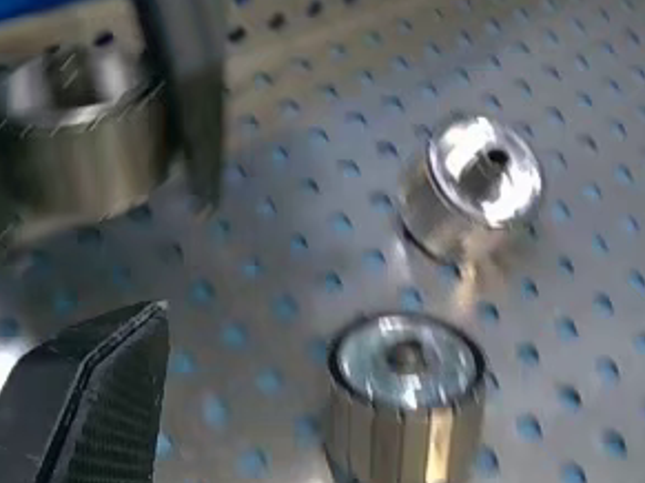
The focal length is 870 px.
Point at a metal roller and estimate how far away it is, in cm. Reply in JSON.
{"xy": [406, 373], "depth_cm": 18.3}
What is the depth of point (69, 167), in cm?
16.0
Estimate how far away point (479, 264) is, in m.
0.24
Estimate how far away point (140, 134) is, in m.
0.16
